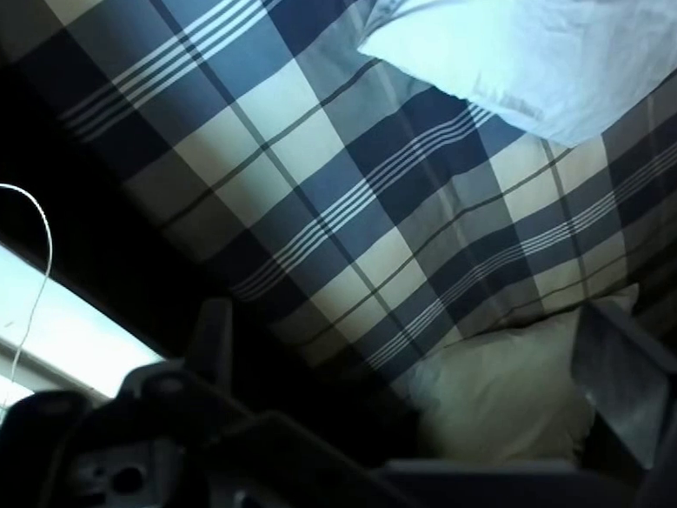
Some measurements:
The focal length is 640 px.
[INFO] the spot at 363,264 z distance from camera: 91.1 cm
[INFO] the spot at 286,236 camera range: 81.2 cm
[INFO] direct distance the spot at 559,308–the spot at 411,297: 33.8 cm
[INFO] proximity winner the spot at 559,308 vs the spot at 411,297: The spot at 411,297
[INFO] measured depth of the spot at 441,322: 109.8 cm
